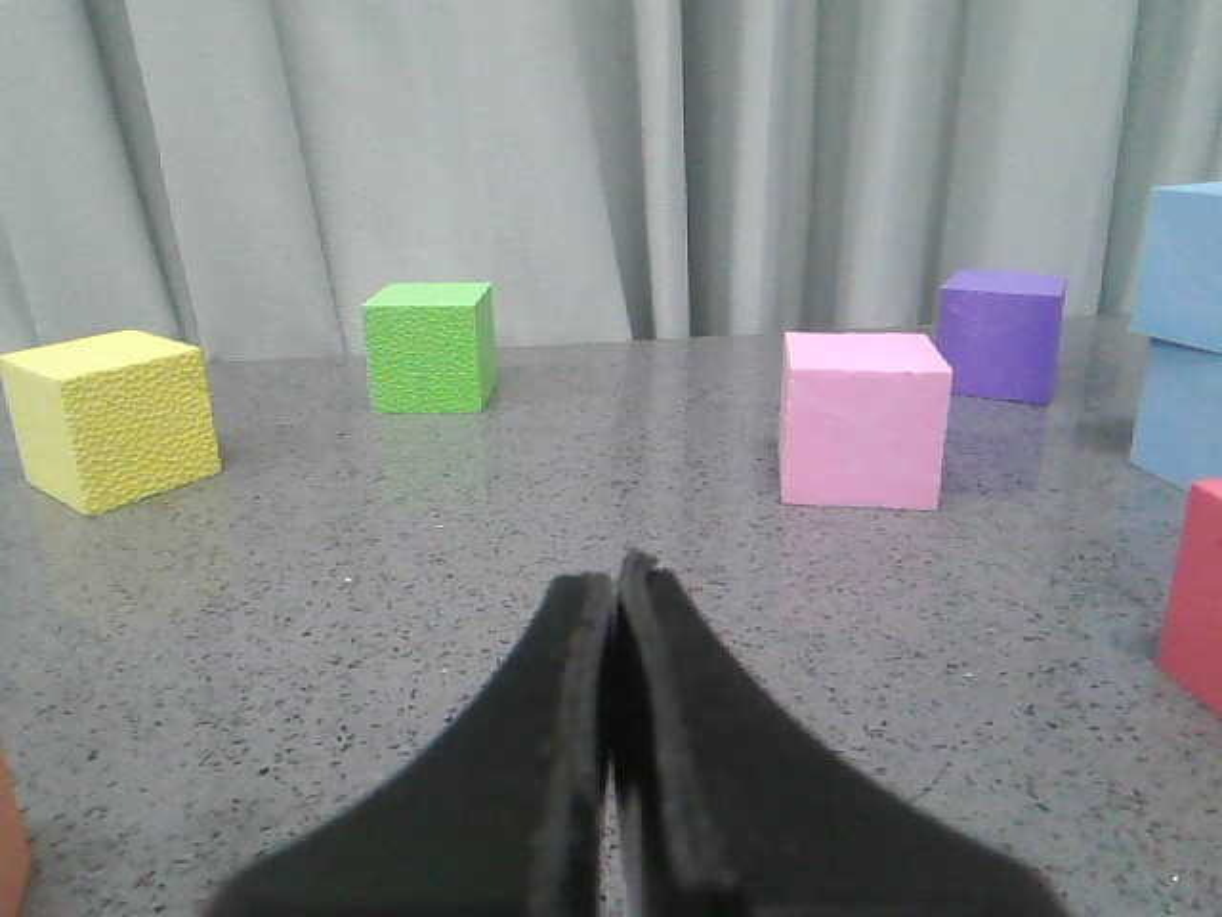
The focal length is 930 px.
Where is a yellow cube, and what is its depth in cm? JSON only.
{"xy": [107, 419], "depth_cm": 39.1}
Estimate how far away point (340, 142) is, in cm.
59.9
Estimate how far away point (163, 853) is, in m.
0.218
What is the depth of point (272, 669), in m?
0.286
